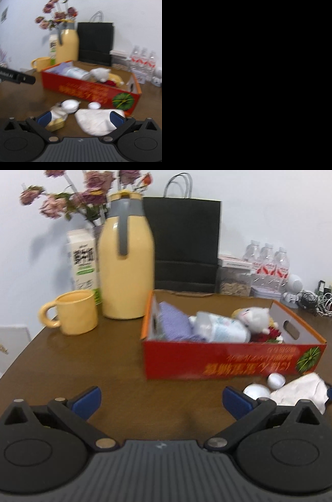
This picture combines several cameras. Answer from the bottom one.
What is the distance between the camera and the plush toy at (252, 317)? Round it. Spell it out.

thirty-one centimetres

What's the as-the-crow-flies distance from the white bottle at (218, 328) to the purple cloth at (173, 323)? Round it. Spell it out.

eight centimetres

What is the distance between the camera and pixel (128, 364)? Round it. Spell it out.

thirty-one centimetres

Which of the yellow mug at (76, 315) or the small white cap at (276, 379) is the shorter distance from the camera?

the small white cap

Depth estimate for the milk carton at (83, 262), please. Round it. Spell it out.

forty-six centimetres

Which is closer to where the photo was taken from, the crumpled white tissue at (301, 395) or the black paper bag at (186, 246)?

the crumpled white tissue

